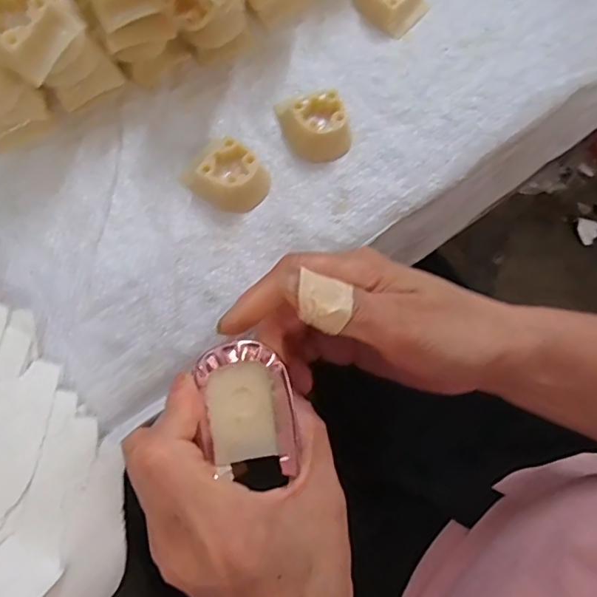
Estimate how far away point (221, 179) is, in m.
0.29
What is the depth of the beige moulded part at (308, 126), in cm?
30.9
